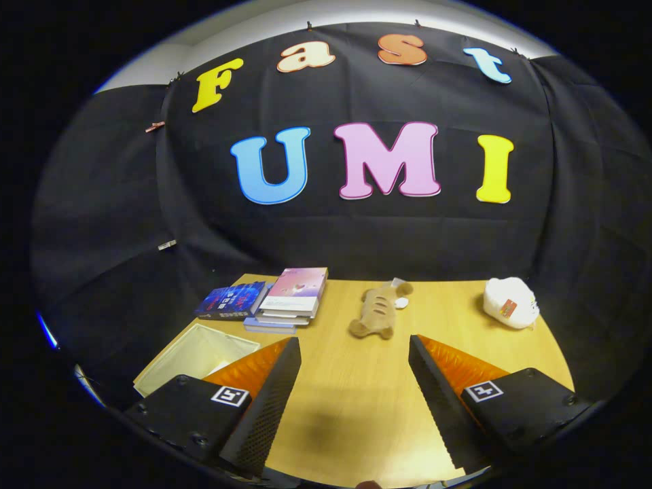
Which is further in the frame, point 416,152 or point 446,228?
point 446,228

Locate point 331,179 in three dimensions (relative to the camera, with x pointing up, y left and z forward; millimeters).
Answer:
(261, -15, 754)

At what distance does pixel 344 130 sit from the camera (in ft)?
2.18

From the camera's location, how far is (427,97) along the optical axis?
0.54 m

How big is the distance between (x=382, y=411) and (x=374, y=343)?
21.6cm

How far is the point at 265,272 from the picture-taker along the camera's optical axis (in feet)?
3.37

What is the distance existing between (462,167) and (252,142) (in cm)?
78.6

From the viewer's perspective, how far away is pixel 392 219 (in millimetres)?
759

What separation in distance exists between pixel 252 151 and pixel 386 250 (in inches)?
27.18

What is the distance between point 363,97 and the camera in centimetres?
59.6

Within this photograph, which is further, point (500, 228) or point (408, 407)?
point (500, 228)

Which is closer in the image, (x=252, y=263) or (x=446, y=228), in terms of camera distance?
(x=446, y=228)

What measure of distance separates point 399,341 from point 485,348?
225mm

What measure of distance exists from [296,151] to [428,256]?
665 millimetres

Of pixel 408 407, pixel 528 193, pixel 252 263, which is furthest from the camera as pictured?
pixel 252 263

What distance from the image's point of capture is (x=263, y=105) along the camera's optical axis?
2.241 feet

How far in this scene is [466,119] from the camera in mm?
535

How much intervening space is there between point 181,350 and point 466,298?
2.600 ft

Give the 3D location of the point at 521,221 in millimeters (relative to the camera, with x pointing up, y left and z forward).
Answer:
(116, -756, 622)

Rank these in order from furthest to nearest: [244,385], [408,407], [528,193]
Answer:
[528,193] > [408,407] > [244,385]

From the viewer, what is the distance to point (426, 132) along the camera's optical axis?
599mm

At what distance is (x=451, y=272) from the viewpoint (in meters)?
0.78

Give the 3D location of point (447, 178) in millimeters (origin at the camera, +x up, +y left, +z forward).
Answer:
(265, -407, 649)
